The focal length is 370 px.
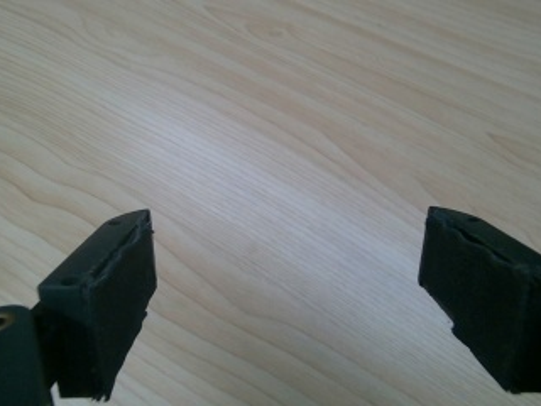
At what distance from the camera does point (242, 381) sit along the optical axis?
160mm

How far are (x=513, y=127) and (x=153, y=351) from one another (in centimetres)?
24.3

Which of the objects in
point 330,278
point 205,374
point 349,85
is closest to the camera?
point 205,374

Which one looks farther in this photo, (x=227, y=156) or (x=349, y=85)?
(x=349, y=85)

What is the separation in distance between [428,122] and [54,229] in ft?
0.742

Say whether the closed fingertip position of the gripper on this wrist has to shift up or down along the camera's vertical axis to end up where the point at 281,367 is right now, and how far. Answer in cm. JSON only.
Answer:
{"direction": "down", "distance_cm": 6.7}

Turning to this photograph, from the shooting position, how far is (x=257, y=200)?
0.203 meters

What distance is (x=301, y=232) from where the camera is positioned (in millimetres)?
194

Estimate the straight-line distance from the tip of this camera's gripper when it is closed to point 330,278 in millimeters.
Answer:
81

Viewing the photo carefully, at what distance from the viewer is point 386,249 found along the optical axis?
19.2 centimetres

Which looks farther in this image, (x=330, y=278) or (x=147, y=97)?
(x=147, y=97)

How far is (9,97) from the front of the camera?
23.1cm

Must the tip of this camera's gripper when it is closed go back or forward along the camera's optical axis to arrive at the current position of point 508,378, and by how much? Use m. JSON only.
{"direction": "back", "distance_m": 0.042}

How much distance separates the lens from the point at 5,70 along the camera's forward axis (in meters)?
0.242

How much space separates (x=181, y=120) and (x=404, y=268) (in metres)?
0.153

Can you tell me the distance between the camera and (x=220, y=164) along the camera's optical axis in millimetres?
213

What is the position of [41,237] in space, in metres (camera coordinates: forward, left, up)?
(0.187, 0.120, -0.018)

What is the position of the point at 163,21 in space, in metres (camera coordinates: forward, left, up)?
(0.269, 0.080, 0.135)

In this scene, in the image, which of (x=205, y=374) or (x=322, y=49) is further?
(x=322, y=49)

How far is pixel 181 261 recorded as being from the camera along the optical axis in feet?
0.606

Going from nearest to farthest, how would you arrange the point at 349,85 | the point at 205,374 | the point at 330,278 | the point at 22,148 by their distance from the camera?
1. the point at 205,374
2. the point at 330,278
3. the point at 22,148
4. the point at 349,85

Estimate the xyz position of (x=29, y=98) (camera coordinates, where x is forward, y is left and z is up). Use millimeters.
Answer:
(231, 156, 68)

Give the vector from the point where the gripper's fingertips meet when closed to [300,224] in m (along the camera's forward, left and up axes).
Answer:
(0.084, -0.011, -0.005)

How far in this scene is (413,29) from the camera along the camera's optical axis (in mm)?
272

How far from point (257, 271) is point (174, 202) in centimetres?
6.0

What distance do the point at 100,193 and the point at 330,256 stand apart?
13.0cm

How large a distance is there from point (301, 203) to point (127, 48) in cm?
16.9
